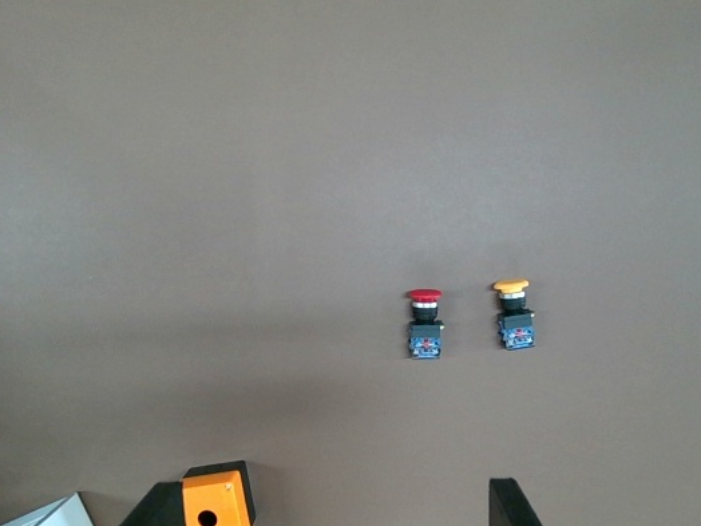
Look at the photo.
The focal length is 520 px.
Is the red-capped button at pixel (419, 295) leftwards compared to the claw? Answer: No.
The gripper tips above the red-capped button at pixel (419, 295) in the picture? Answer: No.
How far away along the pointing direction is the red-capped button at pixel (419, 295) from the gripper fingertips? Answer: 42.7 cm.
